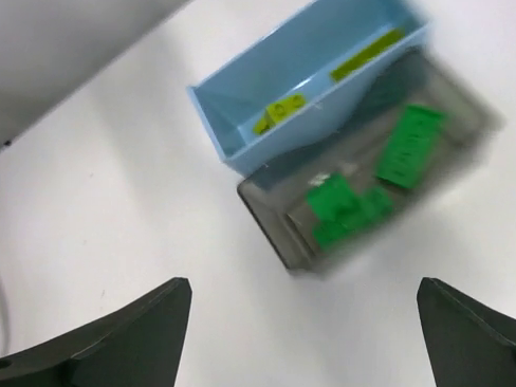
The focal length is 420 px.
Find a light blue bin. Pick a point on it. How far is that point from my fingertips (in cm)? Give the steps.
Where the fingertips would meet: pixel (303, 287), depth ≈ 14.9 cm
Light blue bin: pixel (295, 58), depth ≈ 33.0 cm
Forward = object depth - fingertip depth = 33.0 - 14.9 = 18.1 cm
Right of the fingertips ≈ -1.0 cm
Down from the fingertips ≈ -15.5 cm
Straight-line distance = √(forward² + right² + down²) = √(18.1² + (-1.0)² + (-15.5)²) = 23.9 cm
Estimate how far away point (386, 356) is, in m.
0.298
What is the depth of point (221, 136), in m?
0.303
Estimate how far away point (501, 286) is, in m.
0.286
